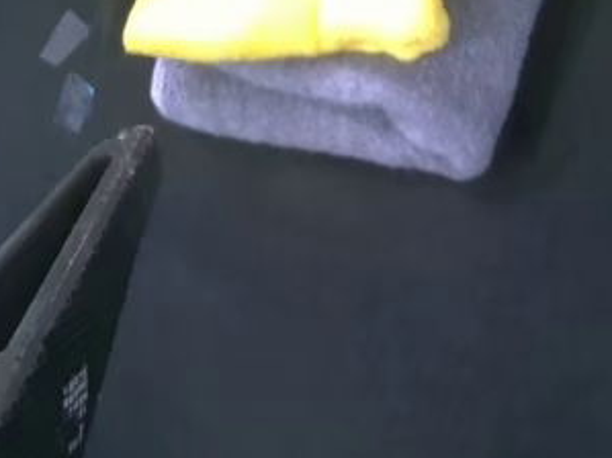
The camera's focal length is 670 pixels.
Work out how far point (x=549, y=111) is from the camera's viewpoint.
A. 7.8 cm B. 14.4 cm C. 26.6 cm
C
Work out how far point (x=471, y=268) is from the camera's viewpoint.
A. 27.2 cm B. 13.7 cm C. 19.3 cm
A
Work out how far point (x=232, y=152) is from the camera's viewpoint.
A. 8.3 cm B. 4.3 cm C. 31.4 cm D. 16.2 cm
C
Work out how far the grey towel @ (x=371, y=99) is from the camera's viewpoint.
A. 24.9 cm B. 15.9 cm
A
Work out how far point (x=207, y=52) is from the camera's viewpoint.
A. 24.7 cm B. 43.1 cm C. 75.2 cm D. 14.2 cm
A
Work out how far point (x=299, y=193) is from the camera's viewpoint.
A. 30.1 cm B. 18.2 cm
A
